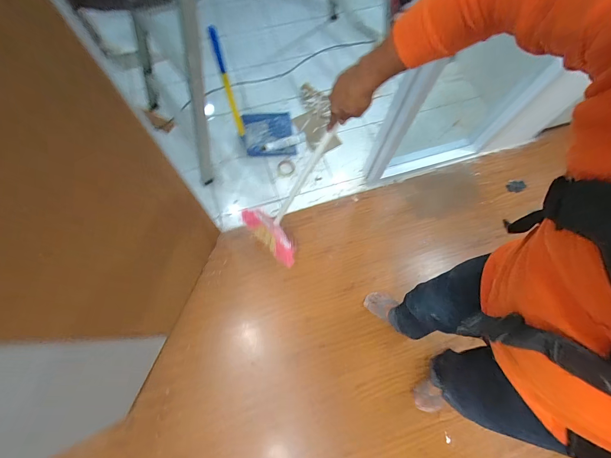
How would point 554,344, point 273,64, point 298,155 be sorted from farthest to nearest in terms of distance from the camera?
point 273,64 > point 298,155 > point 554,344

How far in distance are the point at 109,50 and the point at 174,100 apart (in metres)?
0.444

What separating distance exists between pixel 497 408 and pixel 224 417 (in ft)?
3.160

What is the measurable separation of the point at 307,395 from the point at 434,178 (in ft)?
3.942

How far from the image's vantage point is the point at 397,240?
1.391 m

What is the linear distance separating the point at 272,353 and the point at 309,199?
74.5cm

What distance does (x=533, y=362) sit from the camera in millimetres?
361

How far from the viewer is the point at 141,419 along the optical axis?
1.166m

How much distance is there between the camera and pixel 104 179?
0.770 m

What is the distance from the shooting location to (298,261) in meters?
1.320

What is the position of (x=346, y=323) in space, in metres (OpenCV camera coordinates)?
(0.181, 0.414, 1.246)

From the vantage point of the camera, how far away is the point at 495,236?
1.410 meters

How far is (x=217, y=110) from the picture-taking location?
62.18 inches

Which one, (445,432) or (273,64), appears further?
(273,64)

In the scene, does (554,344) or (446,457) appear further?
(446,457)

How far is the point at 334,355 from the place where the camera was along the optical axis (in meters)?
1.212

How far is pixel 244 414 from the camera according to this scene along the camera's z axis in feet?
3.751

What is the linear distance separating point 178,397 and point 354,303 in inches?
32.15

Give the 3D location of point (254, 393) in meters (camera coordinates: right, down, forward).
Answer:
(-0.210, 0.674, 1.158)

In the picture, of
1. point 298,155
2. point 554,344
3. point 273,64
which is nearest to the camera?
point 554,344

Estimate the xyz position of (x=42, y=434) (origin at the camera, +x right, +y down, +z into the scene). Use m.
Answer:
(-0.997, 0.779, 1.073)

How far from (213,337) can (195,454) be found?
0.425 metres
